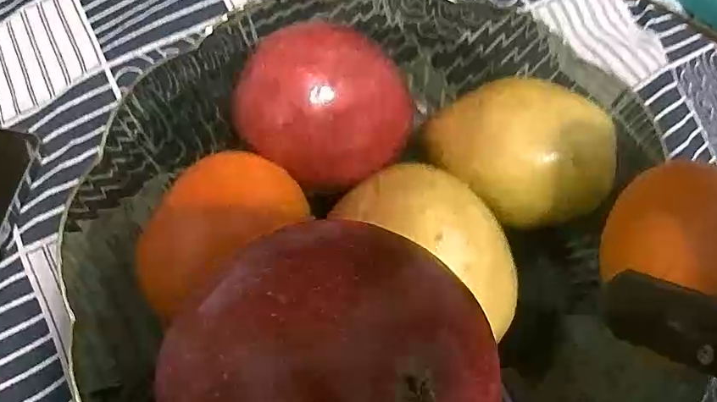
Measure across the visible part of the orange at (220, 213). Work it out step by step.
Physical size ~ 6.0 cm
Edges: (136, 279), (280, 167)
Apparent size = sqrt((280 - 136)**2 + (279 - 167)**2) = 182 px
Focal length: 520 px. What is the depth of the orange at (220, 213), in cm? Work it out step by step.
Depth = focal length * physical size / apparent size = 520 * 6.0 / 182 = 17.1 cm
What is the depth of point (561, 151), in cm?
17.6
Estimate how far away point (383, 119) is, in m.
0.173
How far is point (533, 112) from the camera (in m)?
0.177
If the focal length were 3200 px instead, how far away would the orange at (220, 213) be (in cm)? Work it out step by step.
Depth = focal length * physical size / apparent size = 3200 * 6.0 / 182 = 105.5 cm
